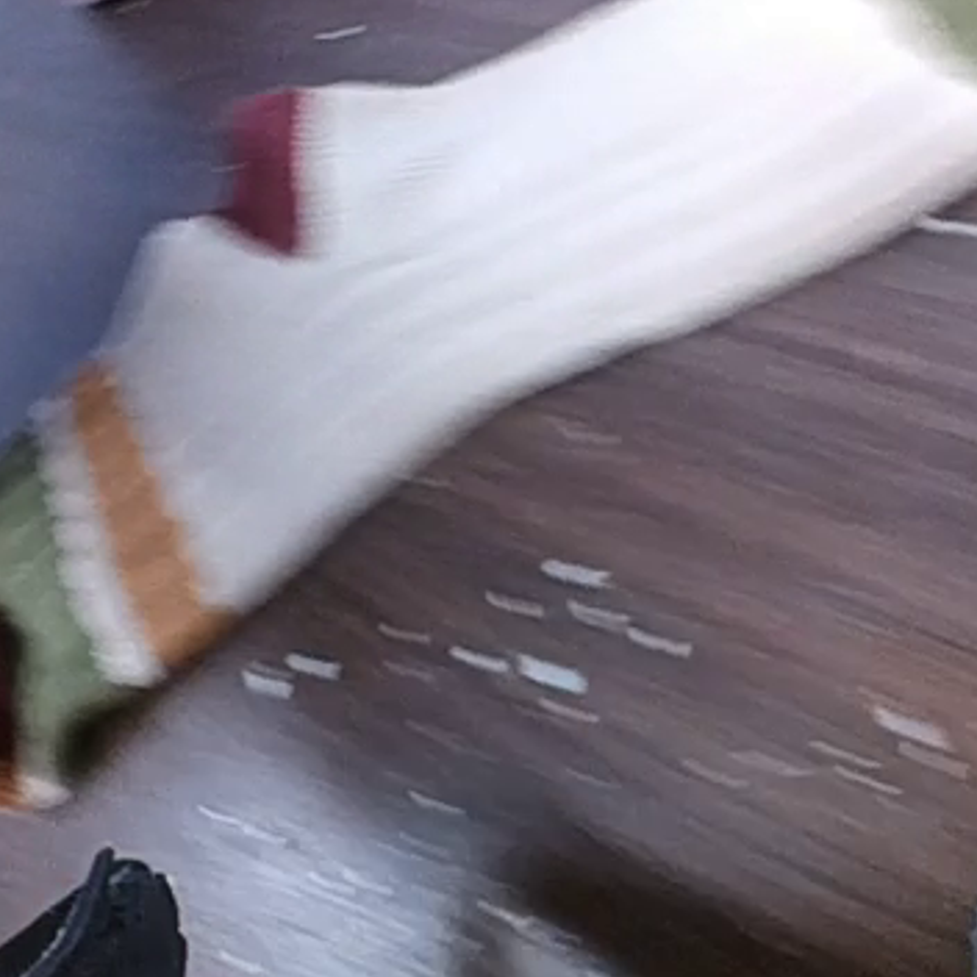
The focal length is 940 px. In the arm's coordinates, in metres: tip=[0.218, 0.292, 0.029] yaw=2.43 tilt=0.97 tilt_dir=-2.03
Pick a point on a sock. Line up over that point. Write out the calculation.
Sock: pixel (423, 253)
Where the gripper would land: (633, 921)
Error right in the image ≈ -0.031 m
Error up in the image ≈ 0.112 m
Image right, in the arm's axes = (cos(yaw), sin(yaw)) = (cos(2.43), sin(2.43)) = (-0.757, 0.653)
Image up, in the arm's axes = (-sin(yaw), cos(yaw)) = (-0.653, -0.757)
Move = error right · image right + error up · image up = -0.031 · (-0.757, 0.653) + 0.112 · (-0.653, -0.757) = (-0.050, -0.105) m
New position = tip + move = (0.218, 0.292) + (-0.050, -0.105) = (0.168, 0.187) m
Distance to move = √((-0.050)² + (-0.105)²) = 0.116 m
Already lined up (within 0.02 m)? 0.116 ≥ 0.02, so no
